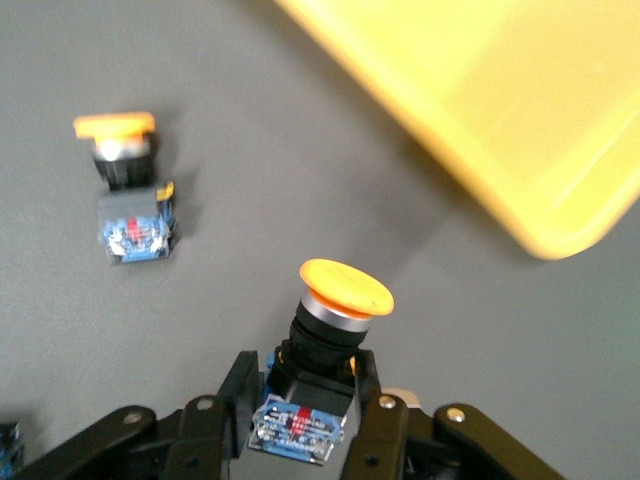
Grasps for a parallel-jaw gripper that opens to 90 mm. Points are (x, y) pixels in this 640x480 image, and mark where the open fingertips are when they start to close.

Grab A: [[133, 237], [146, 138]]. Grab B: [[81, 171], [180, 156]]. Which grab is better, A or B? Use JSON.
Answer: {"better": "B", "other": "too_narrow"}

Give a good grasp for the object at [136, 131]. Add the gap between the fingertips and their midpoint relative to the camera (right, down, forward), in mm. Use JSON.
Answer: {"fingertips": [[86, 195], [191, 184]], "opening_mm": 60, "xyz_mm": [-108, -31, 227]}

